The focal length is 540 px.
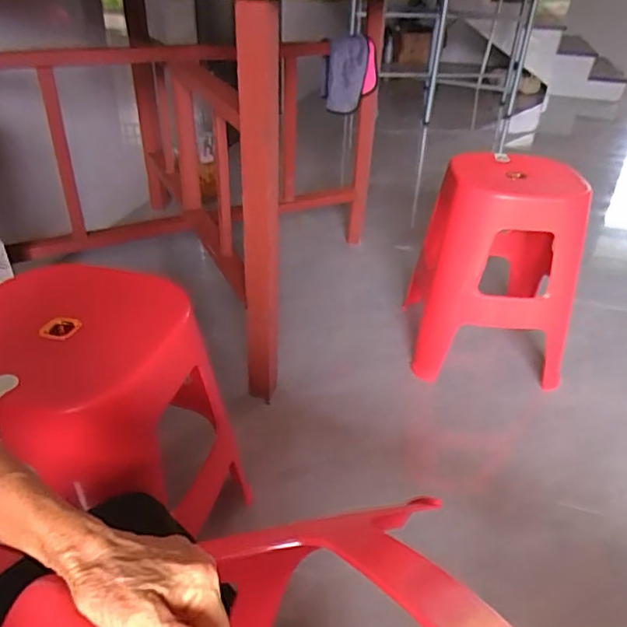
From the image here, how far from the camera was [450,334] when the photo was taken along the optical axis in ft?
4.150

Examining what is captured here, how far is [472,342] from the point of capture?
1.423 m

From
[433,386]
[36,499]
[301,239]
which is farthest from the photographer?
[301,239]

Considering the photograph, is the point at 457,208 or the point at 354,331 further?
the point at 354,331

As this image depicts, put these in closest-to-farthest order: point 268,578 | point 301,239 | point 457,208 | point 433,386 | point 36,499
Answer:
point 36,499
point 268,578
point 457,208
point 433,386
point 301,239

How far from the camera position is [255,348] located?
119.1 centimetres

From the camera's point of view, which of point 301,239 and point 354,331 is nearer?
point 354,331

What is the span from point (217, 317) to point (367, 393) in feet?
2.121

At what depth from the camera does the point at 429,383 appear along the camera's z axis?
129.5cm

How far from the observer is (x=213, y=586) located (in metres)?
0.318

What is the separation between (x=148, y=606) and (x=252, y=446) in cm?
81.5

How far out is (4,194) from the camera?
58.63 inches

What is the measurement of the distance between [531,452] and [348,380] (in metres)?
0.433

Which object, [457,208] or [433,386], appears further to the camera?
[433,386]

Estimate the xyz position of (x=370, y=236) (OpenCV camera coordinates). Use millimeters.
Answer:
(206, -276, 1942)

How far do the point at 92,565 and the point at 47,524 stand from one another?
0.037 meters

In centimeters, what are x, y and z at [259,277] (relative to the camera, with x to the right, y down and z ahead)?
(-11.3, -7.6, 113.0)

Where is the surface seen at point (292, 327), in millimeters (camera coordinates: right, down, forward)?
(-56, 37, 1462)

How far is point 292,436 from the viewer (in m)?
1.133

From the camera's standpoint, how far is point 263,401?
48.41 inches

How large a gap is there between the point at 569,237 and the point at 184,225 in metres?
0.963

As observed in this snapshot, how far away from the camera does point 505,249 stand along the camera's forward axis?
1512 mm

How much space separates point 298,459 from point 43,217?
1.012 m
